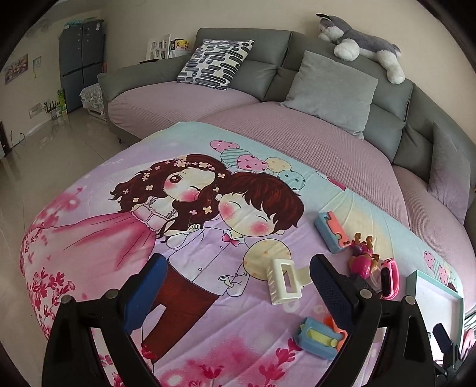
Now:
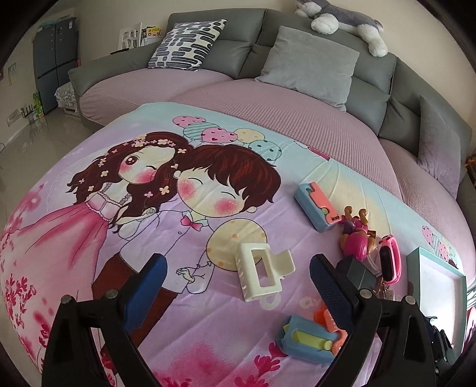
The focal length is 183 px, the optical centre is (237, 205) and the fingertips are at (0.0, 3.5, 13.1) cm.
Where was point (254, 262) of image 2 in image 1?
[282, 272]
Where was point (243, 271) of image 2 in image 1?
[273, 279]
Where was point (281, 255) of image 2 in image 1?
[302, 270]
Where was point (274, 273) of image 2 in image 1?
[296, 283]
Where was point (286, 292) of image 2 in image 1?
[304, 299]
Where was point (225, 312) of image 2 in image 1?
[256, 312]
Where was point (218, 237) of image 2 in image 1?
[253, 253]
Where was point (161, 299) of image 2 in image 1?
[204, 299]
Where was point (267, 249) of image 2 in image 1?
[292, 264]
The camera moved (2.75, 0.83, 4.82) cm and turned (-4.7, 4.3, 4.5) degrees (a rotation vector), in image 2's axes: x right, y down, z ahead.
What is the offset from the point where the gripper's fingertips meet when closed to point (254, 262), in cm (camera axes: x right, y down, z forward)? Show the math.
Same point in image 1: (282, 272)
Lens distortion: too large to triangulate
Depth ≈ 18.2 cm
Right of the camera ≈ 1.8 cm
Down from the camera ≈ 5.9 cm
From the fingertips = (right, down, depth) − fingertips = (1.8, 5.9, 18.2) − (0.0, 3.5, 13.1) = (1.8, 2.4, 5.1) cm
If I closed now, would that point be between the fingertips? no
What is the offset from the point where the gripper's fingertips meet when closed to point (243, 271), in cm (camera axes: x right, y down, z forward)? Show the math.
Same point in image 1: (273, 279)
Lens distortion: too large to triangulate
Depth ≈ 15.4 cm
Right of the camera ≈ 0.5 cm
Down from the camera ≈ 5.8 cm
From the fingertips = (right, down, depth) − fingertips = (0.5, 5.8, 15.4) − (0.0, 3.5, 13.1) = (0.5, 2.3, 2.3) cm
If I closed now, would that point be between the fingertips? no
